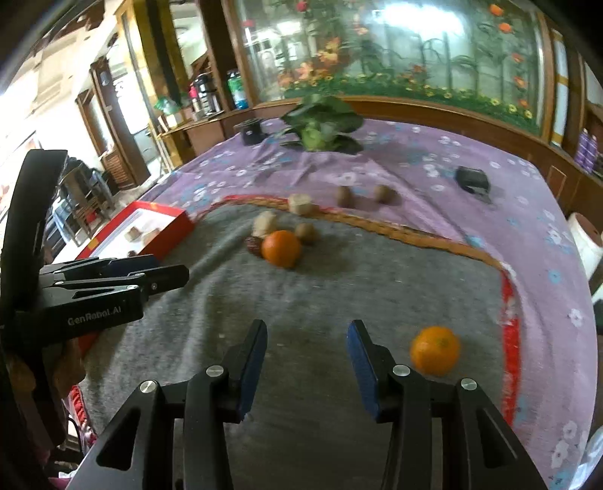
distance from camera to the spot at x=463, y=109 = 75.6 centimetres
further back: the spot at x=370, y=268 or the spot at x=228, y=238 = the spot at x=228, y=238
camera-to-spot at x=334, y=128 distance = 32.7 centimetres
